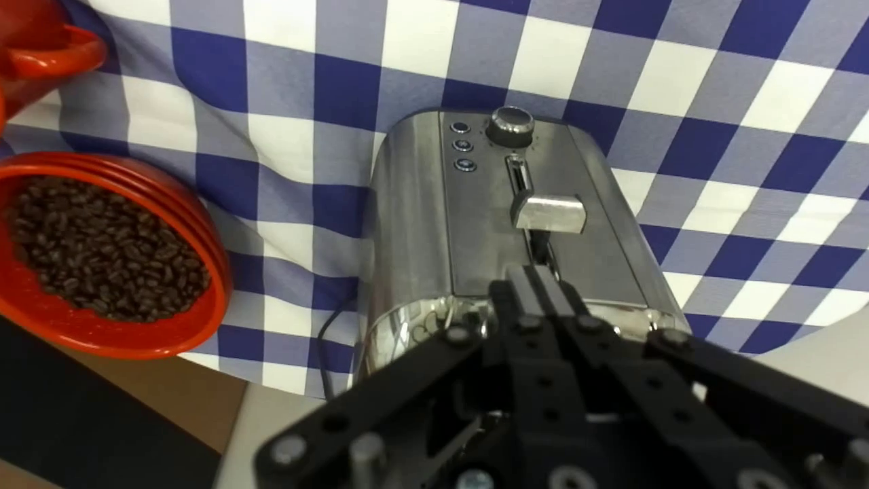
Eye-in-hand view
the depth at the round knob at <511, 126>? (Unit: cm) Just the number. 27.6
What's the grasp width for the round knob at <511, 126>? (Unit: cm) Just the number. 2.5
